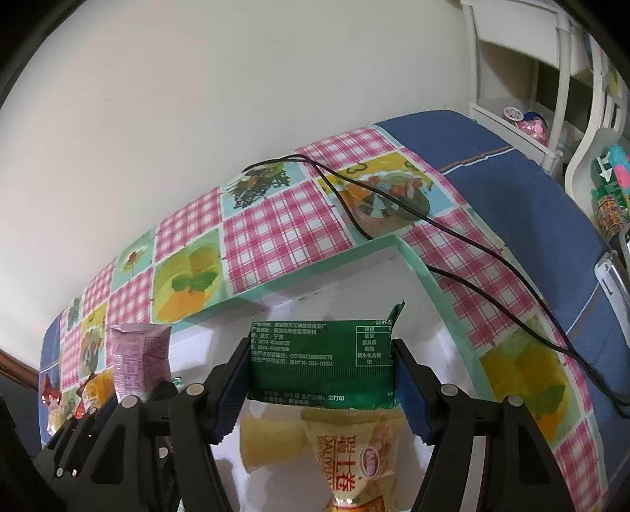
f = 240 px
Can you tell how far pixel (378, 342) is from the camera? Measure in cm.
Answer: 10.0 cm
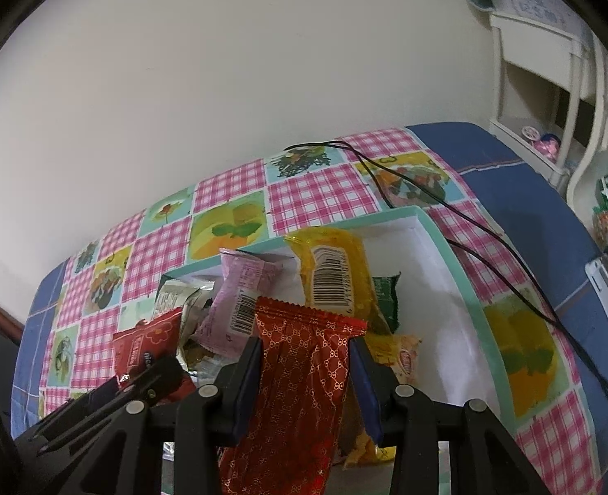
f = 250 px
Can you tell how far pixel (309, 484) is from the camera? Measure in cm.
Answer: 6.9 cm
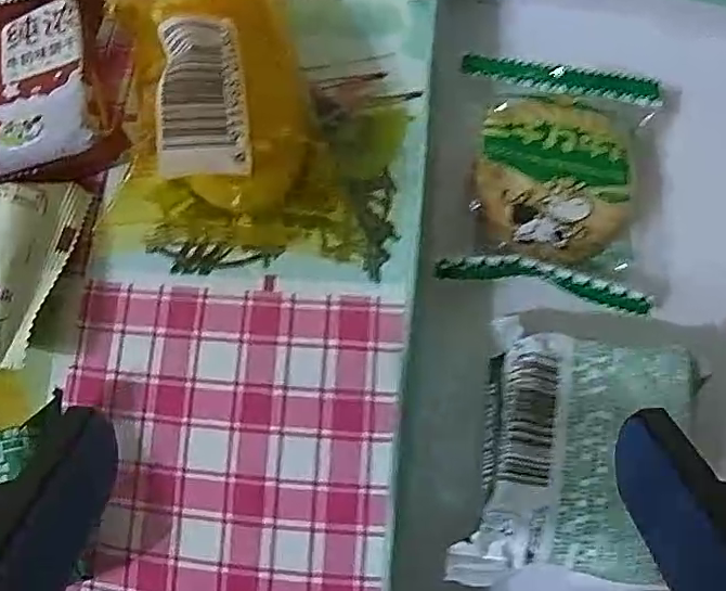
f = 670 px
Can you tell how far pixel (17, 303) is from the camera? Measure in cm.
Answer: 17.9 cm
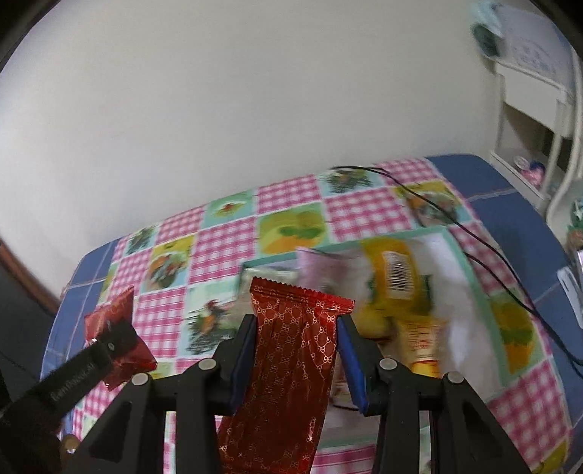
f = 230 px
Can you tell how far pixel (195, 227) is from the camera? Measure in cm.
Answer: 44.7 cm
